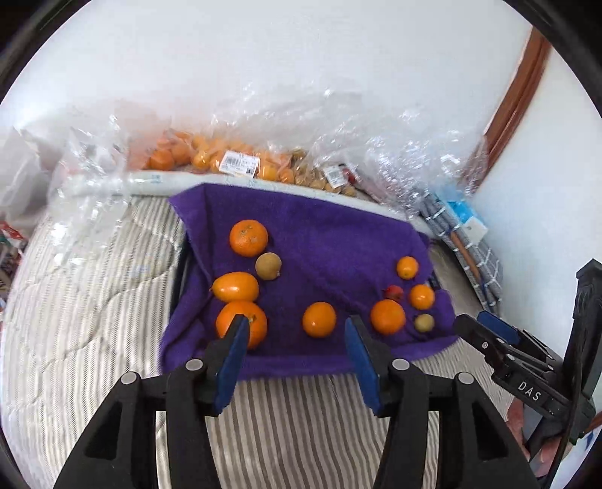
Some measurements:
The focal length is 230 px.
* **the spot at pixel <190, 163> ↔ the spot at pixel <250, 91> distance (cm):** 15
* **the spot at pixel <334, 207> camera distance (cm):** 31
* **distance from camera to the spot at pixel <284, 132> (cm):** 34
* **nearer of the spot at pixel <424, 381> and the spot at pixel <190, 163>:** spot at pixel <424, 381>
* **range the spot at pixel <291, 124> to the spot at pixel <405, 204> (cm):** 24
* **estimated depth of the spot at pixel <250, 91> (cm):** 29
